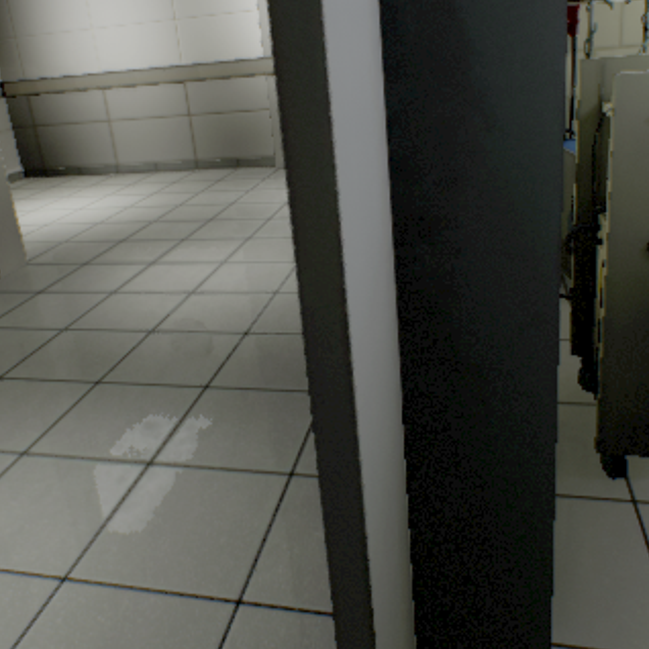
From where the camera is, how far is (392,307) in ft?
3.25

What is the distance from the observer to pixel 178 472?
2.21m

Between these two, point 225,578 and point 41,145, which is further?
point 41,145

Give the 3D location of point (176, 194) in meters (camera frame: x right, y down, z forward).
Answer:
(-1.42, -1.26, 6.11)

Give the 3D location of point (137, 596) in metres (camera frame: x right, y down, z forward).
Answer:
(-0.48, 0.69, 1.76)

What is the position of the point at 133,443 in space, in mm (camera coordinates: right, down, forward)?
(-687, 413, 2385)

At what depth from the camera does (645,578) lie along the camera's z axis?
1.69 meters

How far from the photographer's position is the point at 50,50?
6.96 metres

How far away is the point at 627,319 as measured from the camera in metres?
1.75

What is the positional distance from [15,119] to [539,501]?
7962mm

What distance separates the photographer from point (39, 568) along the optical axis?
1.88 meters

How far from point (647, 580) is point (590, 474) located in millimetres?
400

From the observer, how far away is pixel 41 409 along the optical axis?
266 centimetres

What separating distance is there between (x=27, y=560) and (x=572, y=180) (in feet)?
8.55

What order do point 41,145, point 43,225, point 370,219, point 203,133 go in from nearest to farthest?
1. point 370,219
2. point 43,225
3. point 203,133
4. point 41,145

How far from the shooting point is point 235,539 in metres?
1.92

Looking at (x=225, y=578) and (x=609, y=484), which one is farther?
(x=609, y=484)

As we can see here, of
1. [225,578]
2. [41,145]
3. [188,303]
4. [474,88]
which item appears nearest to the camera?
[474,88]

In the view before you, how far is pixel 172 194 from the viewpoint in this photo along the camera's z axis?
20.1 ft

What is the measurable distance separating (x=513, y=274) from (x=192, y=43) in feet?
21.5

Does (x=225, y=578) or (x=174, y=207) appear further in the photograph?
(x=174, y=207)

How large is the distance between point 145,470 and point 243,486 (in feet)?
1.19

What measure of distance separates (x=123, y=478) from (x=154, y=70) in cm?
572
